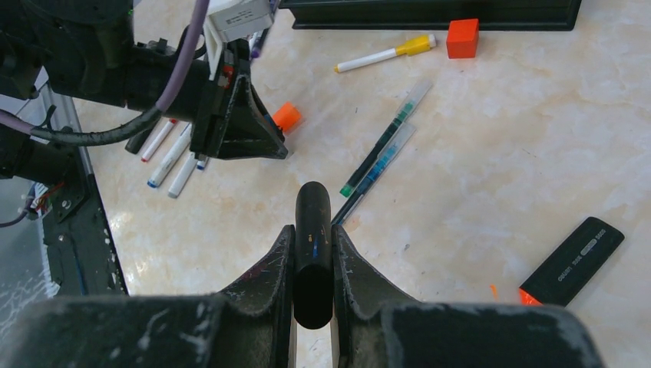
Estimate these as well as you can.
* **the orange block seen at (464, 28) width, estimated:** 1.1 inches.
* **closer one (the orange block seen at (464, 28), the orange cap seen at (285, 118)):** The orange block.
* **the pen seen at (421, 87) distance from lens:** 13.0 inches.
